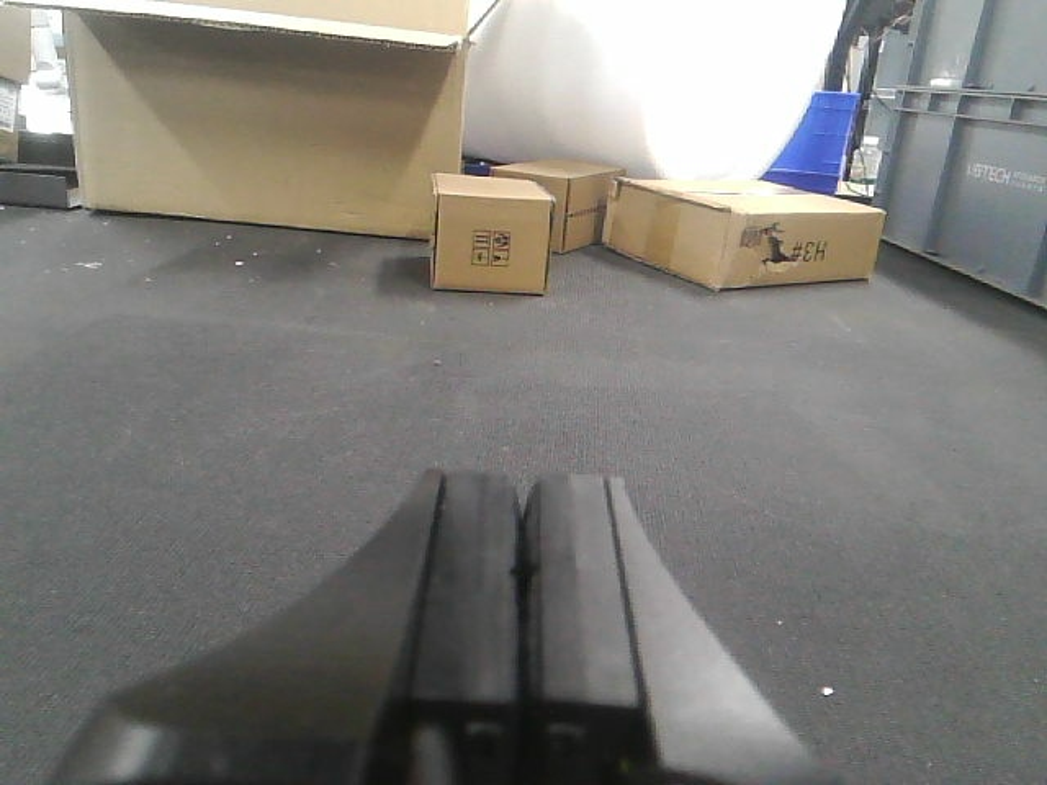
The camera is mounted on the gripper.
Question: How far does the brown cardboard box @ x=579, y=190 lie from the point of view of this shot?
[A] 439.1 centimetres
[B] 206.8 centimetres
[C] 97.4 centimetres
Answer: [C] 97.4 centimetres

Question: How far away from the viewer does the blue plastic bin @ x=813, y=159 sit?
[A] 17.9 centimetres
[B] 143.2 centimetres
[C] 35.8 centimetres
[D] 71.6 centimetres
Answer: [B] 143.2 centimetres

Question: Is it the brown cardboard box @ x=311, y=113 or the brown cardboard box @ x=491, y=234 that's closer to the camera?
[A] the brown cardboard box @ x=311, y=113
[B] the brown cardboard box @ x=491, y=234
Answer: [B] the brown cardboard box @ x=491, y=234

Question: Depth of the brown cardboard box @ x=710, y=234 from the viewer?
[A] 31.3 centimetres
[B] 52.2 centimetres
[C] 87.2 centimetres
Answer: [C] 87.2 centimetres

